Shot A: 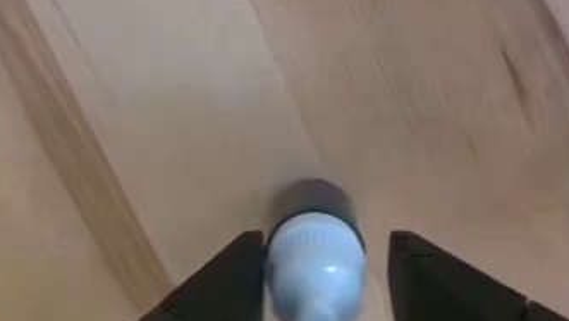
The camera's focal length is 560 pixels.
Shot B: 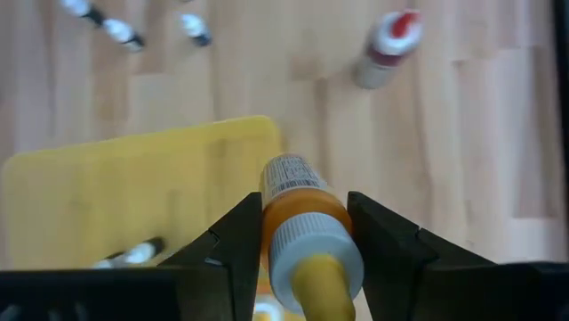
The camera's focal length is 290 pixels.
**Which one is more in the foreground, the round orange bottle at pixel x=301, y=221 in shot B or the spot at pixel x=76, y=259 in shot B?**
It's the round orange bottle at pixel x=301, y=221 in shot B.

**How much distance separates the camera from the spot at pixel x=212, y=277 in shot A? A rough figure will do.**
I'd estimate 8 cm.

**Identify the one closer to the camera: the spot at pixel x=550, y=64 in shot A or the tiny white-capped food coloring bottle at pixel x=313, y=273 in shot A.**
That's the tiny white-capped food coloring bottle at pixel x=313, y=273 in shot A.

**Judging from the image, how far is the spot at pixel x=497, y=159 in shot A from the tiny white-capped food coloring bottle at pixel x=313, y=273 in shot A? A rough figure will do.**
5 cm or so.

